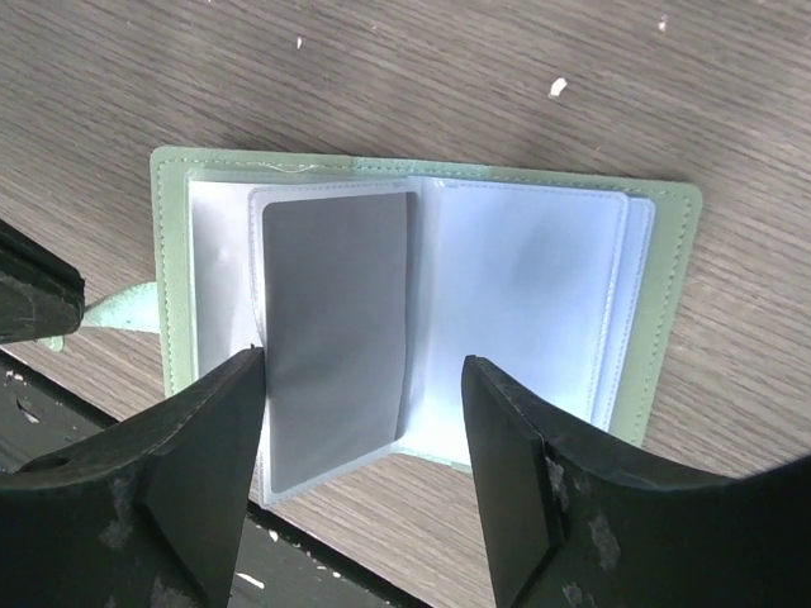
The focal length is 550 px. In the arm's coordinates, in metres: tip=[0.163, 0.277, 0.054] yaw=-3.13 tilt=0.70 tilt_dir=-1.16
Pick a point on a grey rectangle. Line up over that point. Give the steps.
Grey rectangle: pixel (335, 329)
Where the gripper would land: (382, 344)
Offset right in the picture ≈ -0.010 m
Offset up in the picture ≈ 0.008 m
Picture right, in the arm's axes = (cos(yaw), sin(yaw)) = (cos(-3.13), sin(-3.13)) = (-1.000, -0.012)
Picture up, in the arm's axes = (-sin(yaw), cos(yaw)) = (0.012, -1.000)
Move = offset right × picture right + offset up × picture up = -0.010 × (-1.000, -0.012) + 0.008 × (0.012, -1.000) = (0.010, -0.008) m
New position = tip + move = (0.163, 0.277) + (0.010, -0.008) = (0.173, 0.269) m
Distance to move = √(0.010² + (-0.008)²) = 0.013 m
Lined up to begin with (within 0.02 m)? 0.013 < 0.02, so yes
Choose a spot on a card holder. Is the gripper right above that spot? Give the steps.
Card holder: pixel (673, 304)
Where the gripper would land: (382, 344)
Offset right in the picture ≈ 0.084 m
Offset up in the picture ≈ 0.014 m
Picture right, in the arm's axes = (cos(yaw), sin(yaw)) = (cos(-3.13), sin(-3.13)) = (-1.000, -0.012)
Picture up, in the arm's axes = (-sin(yaw), cos(yaw)) = (0.012, -1.000)
Move = offset right × picture right + offset up × picture up = 0.084 × (-1.000, -0.012) + 0.014 × (0.012, -1.000) = (-0.084, -0.015) m
New position = tip + move = (0.163, 0.277) + (-0.084, -0.015) = (0.079, 0.262) m
Distance to move = √((-0.084)² + (-0.015)²) = 0.085 m
Lined up (within 0.02 m)? 0.085 ≥ 0.02, so no
